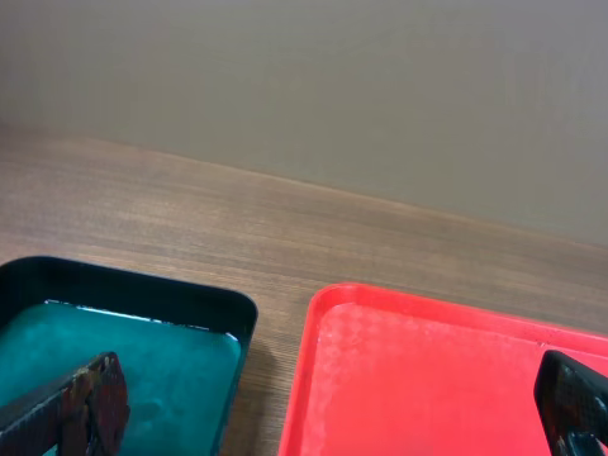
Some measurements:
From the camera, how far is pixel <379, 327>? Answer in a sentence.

Its depth is about 36.6 centimetres.

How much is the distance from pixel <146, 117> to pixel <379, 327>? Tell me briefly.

Best guess: 45.6 centimetres.

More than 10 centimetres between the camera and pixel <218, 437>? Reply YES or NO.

YES

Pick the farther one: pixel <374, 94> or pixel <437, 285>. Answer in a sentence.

The more distant is pixel <374, 94>.

